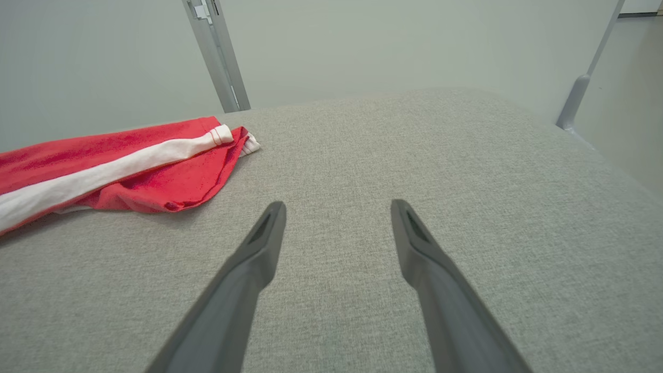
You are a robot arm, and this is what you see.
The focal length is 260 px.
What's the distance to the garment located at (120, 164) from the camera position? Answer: 9.1 in
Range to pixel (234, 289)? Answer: 2.7 in
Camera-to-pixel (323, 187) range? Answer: 9.3 in
